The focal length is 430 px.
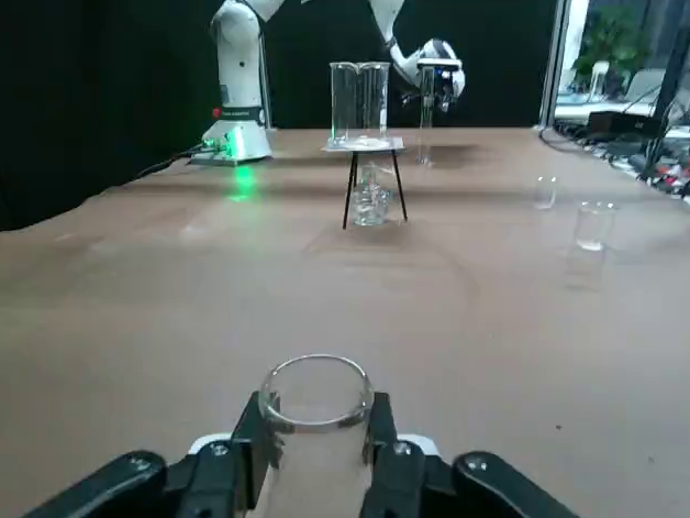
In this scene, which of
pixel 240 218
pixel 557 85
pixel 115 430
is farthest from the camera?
pixel 557 85

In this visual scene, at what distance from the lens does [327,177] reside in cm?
103.1

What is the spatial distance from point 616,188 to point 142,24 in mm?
1185

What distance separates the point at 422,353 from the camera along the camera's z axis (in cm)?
39.2

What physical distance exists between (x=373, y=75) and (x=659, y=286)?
0.465m

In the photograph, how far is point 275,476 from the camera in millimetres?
144

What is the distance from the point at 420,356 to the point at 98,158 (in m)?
0.918

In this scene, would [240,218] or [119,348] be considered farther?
[240,218]

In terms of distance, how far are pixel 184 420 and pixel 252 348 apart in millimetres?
98

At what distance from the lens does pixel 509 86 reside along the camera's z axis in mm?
1673

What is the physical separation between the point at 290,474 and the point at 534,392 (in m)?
0.266

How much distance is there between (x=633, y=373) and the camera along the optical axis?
356 millimetres

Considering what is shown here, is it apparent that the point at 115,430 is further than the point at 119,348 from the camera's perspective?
No

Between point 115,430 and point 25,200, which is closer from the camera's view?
point 115,430

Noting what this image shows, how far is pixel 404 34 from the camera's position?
1.655 meters

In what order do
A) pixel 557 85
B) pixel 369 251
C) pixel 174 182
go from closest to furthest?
pixel 369 251 → pixel 174 182 → pixel 557 85

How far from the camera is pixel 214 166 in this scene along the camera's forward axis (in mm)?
1202

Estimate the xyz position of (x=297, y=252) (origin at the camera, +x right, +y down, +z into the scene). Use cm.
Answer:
(-6.9, -0.9, 61.6)

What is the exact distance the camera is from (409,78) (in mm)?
1249

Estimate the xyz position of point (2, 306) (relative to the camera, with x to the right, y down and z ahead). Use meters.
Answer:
(-0.402, 0.056, 0.497)

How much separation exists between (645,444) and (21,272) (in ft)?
2.376

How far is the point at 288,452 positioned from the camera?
137 millimetres

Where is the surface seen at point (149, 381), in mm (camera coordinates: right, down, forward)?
(-169, 106, 367)
